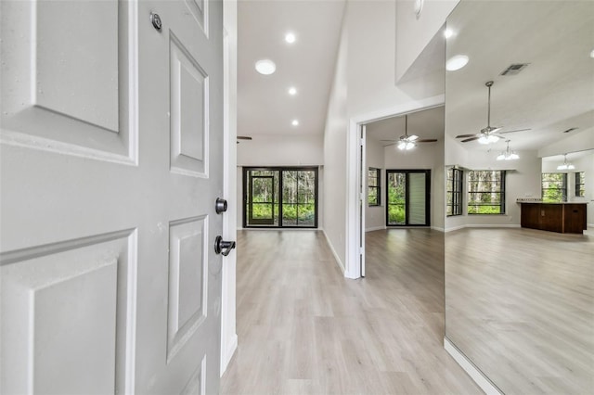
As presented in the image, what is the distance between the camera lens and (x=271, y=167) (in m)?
7.72

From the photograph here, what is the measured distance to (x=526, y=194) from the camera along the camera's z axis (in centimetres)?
173

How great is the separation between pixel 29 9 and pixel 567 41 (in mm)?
1930

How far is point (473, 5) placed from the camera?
5.05 feet

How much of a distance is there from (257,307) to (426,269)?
8.78 ft

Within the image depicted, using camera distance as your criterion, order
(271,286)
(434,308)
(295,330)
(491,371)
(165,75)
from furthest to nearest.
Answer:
1. (271,286)
2. (434,308)
3. (295,330)
4. (491,371)
5. (165,75)

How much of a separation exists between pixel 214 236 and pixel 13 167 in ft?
2.07

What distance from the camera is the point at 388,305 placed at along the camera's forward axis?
2381 millimetres

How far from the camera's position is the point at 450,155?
2010mm

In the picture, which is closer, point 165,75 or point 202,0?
point 165,75

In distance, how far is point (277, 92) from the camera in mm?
5527

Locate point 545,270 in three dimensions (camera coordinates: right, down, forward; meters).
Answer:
(1.57, 0.46, 1.46)

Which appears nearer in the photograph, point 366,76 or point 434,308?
point 434,308

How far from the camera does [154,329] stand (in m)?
0.53

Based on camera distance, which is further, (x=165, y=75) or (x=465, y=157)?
(x=465, y=157)

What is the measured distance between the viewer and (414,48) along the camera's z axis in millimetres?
2268

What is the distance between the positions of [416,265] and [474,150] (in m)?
2.31

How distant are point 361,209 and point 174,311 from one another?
2.92 meters

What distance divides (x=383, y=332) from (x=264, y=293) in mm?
1293

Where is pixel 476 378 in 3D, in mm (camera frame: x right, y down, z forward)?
(1099, 1110, 1421)

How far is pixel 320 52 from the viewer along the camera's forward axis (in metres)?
4.30

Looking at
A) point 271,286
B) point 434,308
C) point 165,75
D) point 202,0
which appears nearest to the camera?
point 165,75

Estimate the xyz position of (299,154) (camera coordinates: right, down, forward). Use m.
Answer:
(0.08, -1.41, 7.59)
